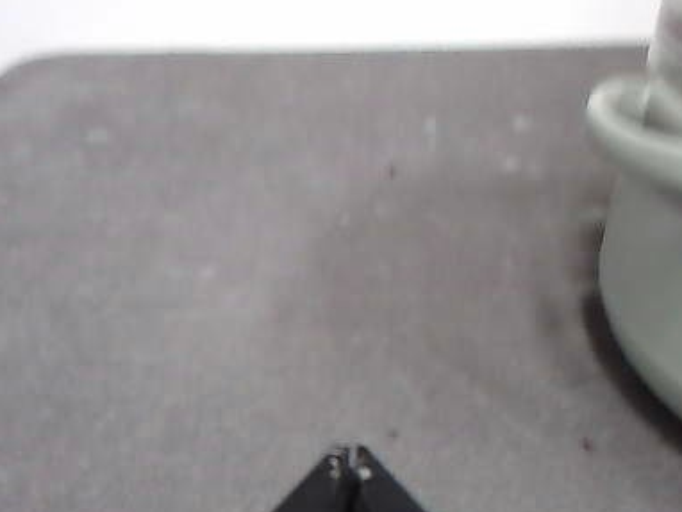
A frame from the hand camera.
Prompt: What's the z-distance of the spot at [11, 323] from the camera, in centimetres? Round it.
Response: Approx. 38 centimetres

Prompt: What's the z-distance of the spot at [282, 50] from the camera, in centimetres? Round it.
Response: Approx. 76 centimetres

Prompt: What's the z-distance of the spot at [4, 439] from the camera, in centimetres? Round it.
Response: Approx. 31 centimetres

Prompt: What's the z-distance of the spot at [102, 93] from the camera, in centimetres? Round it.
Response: Approx. 67 centimetres

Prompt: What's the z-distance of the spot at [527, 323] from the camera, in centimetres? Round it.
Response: Approx. 37 centimetres

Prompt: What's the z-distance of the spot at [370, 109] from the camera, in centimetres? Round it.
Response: Approx. 62 centimetres

